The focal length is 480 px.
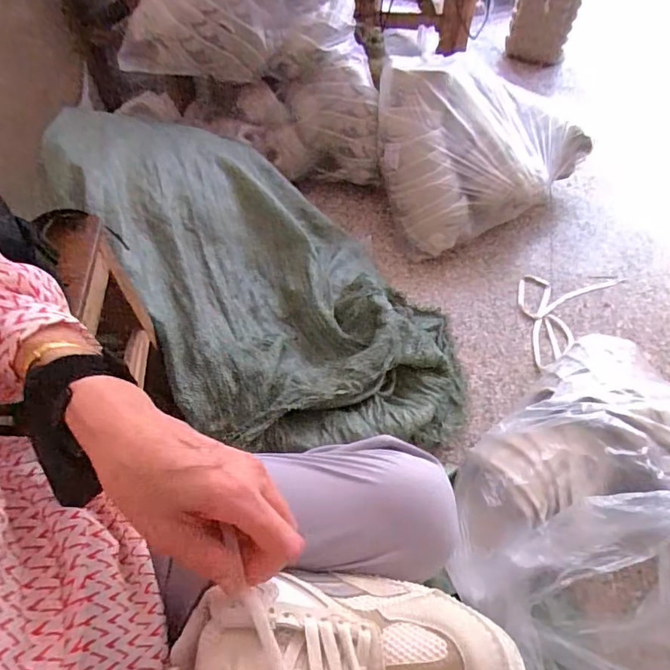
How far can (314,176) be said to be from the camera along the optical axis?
3.860 ft

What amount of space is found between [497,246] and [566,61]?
846mm

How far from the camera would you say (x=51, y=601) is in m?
0.280

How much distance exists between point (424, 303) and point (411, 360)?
18.6cm

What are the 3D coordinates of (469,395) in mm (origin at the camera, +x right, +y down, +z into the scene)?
(257, 119, 895)

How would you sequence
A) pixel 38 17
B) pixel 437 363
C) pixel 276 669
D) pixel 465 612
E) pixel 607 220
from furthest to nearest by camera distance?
pixel 607 220
pixel 38 17
pixel 437 363
pixel 465 612
pixel 276 669

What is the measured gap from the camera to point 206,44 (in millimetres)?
915

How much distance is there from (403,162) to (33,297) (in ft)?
2.824

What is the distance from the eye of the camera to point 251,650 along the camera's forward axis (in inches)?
11.14

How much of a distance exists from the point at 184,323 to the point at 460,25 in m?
1.109

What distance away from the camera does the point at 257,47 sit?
0.969m

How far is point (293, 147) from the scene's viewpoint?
113.3 cm

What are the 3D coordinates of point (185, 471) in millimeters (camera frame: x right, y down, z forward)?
(-84, 79, 268)

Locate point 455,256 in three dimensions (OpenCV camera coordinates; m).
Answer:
(0.280, -0.175, 1.102)

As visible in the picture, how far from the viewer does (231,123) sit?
1093 millimetres

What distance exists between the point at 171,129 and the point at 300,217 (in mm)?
284

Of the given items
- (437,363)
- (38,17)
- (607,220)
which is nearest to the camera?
(437,363)

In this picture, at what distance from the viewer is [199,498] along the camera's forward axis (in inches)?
10.46

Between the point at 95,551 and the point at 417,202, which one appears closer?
the point at 95,551

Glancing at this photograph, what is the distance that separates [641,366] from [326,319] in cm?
53.6

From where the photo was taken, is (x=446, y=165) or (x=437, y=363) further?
(x=446, y=165)

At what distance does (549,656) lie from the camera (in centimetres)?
58.7
